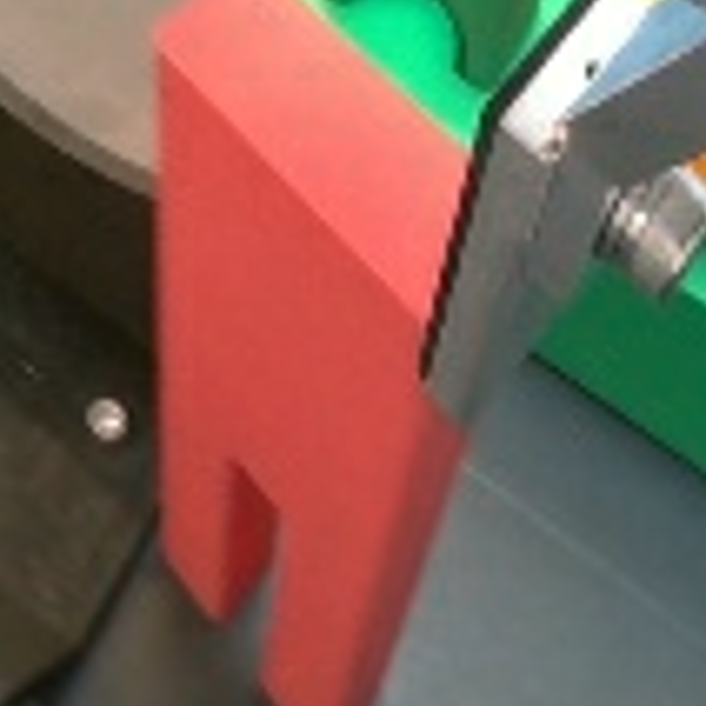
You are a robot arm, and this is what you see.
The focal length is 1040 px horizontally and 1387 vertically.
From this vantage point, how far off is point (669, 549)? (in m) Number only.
0.317
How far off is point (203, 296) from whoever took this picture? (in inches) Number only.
7.8
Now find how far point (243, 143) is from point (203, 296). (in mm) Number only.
40
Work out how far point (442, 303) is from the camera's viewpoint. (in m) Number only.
0.141
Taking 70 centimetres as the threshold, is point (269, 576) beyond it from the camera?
No.
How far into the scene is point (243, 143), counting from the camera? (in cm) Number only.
16.3
